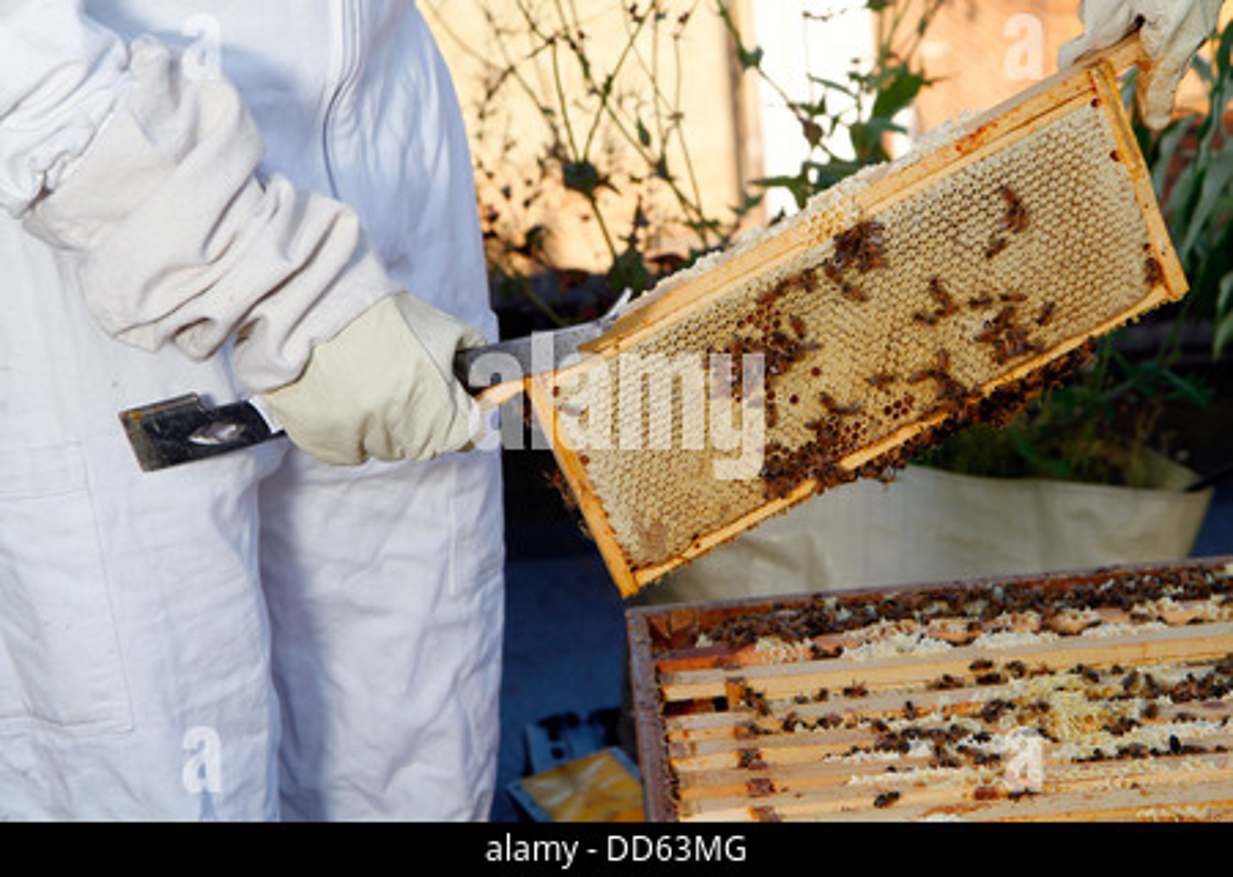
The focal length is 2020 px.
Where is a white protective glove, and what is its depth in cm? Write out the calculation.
Location: (253, 275)
Endpoints: (94, 138), (461, 445)
Apparent size = √((461 − 94)² + (445 − 138)²) = 478 px
Actual size ≈ 28.0 cm
Depth = focal length × actual size ÷ apparent size = 2020 × 28.0 ÷ 478 = 118.3 cm
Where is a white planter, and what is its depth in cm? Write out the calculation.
Location: (946, 533)
Endpoints: (645, 598), (1209, 500)
Apparent size = √((1209 − 645)² + (598 − 500)²) = 572 px
Actual size ≈ 50.5 cm
Depth = focal length × actual size ÷ apparent size = 2020 × 50.5 ÷ 572 = 178.3 cm
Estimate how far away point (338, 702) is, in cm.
149.4
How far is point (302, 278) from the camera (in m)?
1.199
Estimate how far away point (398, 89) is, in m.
1.378
